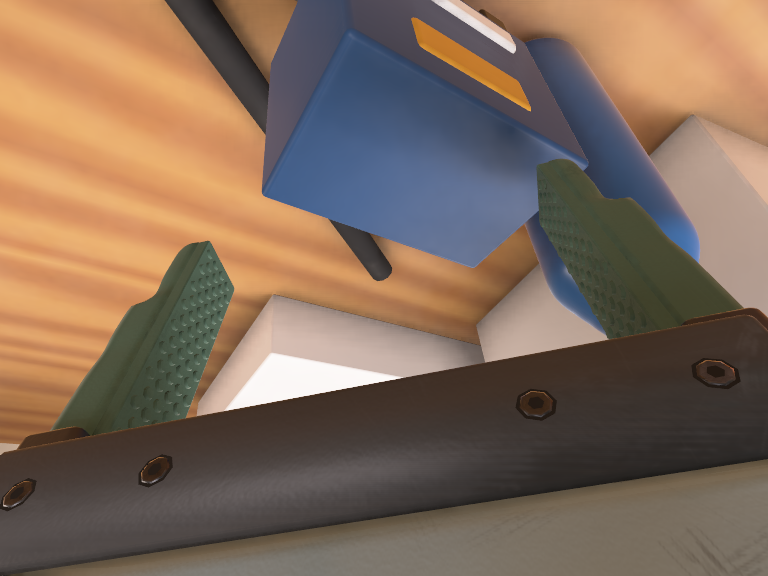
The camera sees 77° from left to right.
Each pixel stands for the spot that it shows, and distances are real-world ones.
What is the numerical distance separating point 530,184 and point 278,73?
0.10 meters

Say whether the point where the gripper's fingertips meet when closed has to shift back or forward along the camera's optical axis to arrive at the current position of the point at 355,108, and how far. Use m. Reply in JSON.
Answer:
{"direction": "back", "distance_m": 0.020}

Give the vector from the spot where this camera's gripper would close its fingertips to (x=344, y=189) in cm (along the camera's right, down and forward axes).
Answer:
(-1.0, -1.4, 0.3)

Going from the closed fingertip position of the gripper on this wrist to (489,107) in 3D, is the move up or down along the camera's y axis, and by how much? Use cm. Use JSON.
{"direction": "up", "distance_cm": 3.3}

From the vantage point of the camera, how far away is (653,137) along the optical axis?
322mm

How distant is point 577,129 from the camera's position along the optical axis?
21.1 cm

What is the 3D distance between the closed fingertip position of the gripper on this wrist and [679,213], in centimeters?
11.9

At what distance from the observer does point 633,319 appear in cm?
9.0

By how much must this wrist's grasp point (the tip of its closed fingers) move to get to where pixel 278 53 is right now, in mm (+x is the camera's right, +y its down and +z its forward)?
(-38, -74, 38)

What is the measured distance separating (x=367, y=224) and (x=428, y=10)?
0.235 feet

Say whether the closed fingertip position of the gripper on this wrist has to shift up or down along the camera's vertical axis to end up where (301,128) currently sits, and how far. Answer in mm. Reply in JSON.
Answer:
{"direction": "up", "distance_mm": 27}

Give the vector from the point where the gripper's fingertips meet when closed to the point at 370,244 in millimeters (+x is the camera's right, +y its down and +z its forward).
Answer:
(-7, -14, 199)

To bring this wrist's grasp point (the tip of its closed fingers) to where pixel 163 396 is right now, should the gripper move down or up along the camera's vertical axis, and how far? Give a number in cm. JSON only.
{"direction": "down", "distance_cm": 4.3}

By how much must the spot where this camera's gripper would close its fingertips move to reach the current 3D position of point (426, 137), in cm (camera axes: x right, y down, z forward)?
(1.6, -2.6, -1.0)

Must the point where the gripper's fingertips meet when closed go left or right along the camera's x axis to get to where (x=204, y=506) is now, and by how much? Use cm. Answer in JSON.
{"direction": "left", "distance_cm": 1.9}

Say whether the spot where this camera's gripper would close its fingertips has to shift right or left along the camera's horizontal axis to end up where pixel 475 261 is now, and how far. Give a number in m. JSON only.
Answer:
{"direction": "right", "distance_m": 0.039}

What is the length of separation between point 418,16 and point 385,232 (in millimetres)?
69

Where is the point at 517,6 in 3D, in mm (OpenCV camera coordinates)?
(68, -143, 246)

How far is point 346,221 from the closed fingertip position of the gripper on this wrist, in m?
0.02

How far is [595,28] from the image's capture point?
259mm
